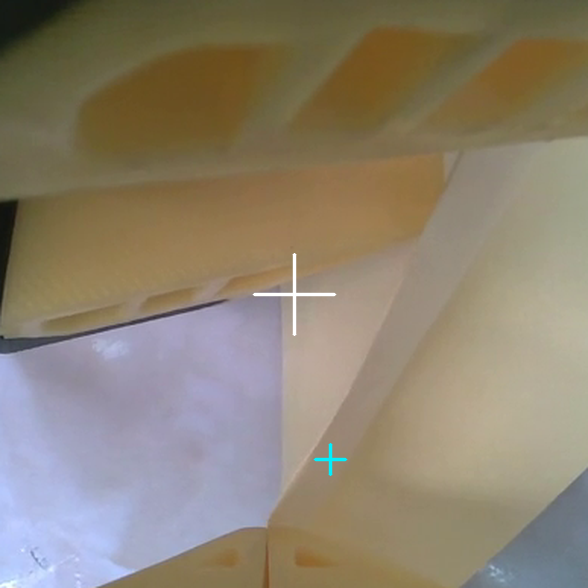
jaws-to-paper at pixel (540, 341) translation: 6 cm to the right, 2 cm up and 4 cm forward
